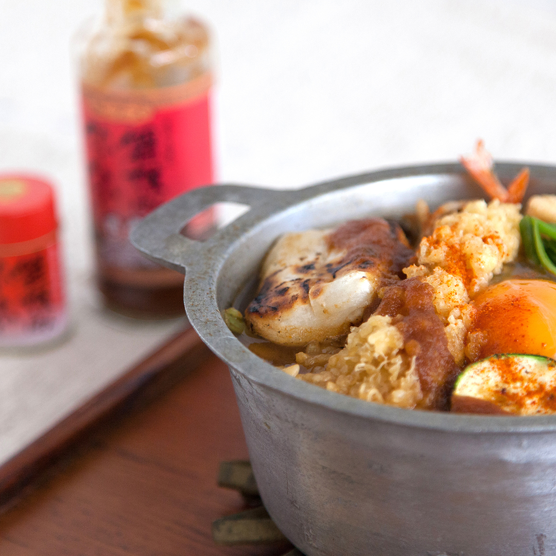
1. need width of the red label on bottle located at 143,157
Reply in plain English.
Best guess: 5.5 cm.
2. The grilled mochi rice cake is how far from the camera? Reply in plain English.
Its depth is about 32.4 cm.
